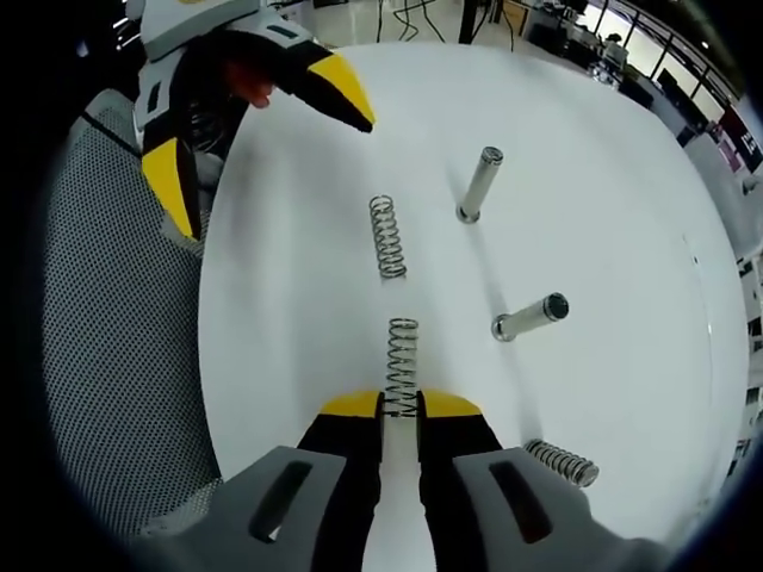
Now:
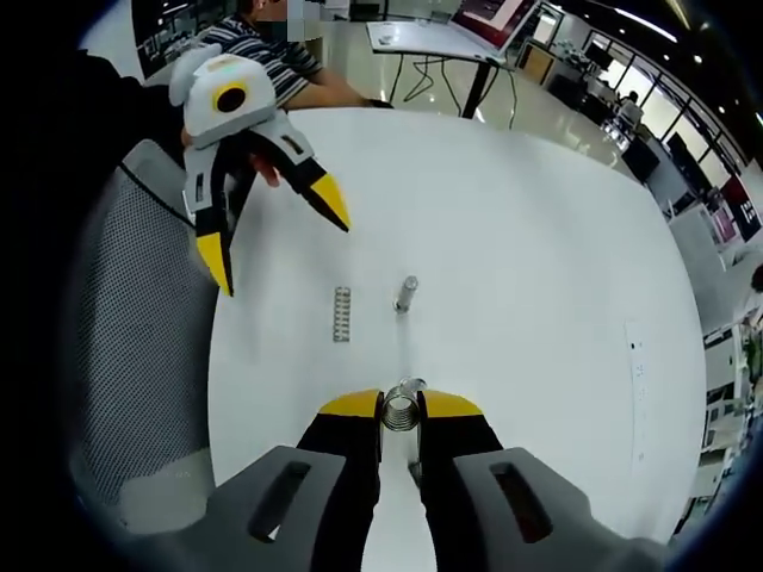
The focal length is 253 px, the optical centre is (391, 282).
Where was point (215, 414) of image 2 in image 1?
[218, 434]
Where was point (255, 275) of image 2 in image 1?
[248, 223]
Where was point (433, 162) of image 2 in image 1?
[447, 78]
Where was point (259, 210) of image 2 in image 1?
[246, 153]
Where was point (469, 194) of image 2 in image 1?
[499, 103]
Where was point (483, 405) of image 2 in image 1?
[596, 342]
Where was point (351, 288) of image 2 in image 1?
[389, 208]
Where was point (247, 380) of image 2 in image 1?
[253, 376]
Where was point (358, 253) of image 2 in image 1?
[388, 165]
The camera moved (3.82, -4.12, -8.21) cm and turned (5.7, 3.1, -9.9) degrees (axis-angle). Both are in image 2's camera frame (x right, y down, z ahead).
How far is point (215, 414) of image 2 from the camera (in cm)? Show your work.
Match in image 1: (218, 434)
Lens distortion: too large to triangulate
Depth by eye ≈ 18.2 cm
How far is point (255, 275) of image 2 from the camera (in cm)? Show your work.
Match in image 1: (248, 223)
Lens distortion: too large to triangulate
Depth by eye ≈ 25.1 cm
